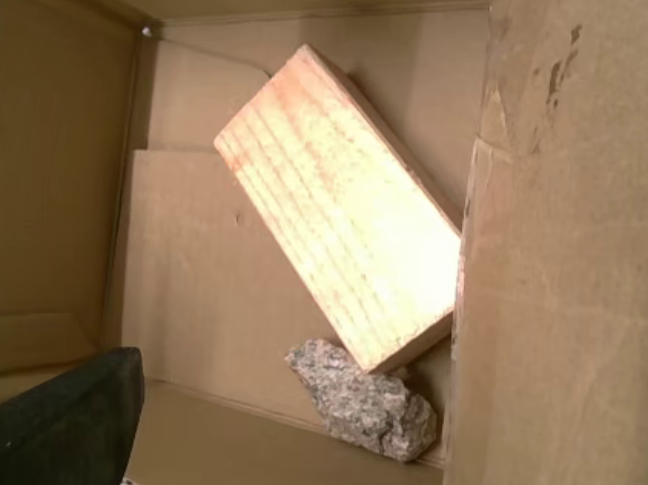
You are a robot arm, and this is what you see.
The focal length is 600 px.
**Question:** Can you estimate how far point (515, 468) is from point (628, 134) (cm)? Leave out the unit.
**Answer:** 6.2

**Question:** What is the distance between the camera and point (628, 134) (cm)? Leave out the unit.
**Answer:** 8.9

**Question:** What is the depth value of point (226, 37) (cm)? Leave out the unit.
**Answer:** 31.2

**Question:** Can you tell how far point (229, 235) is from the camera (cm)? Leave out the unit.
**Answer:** 30.0

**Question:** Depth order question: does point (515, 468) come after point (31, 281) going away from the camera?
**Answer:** No.

